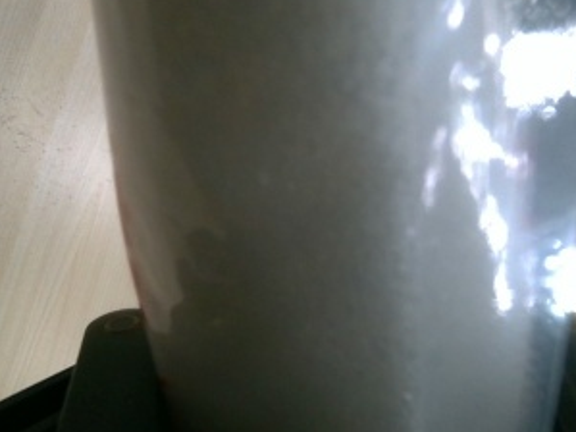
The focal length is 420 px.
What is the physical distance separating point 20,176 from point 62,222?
0.176 feet

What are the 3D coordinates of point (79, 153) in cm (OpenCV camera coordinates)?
(-13.1, -3.9, 26.1)

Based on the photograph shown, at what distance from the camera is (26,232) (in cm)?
23.1

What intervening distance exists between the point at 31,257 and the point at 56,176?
0.163 feet

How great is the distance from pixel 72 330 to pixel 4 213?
0.134 meters

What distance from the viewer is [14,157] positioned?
20.7 centimetres

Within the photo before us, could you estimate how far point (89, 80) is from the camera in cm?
25.1

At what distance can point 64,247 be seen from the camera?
271 mm

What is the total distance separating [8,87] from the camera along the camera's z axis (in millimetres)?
191

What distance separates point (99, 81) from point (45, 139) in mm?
58

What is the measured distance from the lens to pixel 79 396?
0.061 m

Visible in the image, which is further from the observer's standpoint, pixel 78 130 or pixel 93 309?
pixel 93 309

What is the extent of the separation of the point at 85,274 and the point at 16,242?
88 millimetres

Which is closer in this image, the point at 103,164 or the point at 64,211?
the point at 64,211

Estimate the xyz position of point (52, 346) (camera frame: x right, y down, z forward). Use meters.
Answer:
(-0.166, 0.092, 0.289)

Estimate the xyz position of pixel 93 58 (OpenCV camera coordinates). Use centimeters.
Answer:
(-11.7, -9.4, 24.9)

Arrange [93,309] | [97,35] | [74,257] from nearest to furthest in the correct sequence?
[97,35] < [74,257] < [93,309]

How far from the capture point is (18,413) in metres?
0.067

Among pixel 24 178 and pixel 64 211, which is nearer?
pixel 24 178

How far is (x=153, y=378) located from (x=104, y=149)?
0.257 m

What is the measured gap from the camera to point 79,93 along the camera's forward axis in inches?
9.68

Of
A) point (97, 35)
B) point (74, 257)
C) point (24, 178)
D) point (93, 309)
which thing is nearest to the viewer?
point (24, 178)

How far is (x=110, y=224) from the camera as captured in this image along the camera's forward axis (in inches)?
12.78
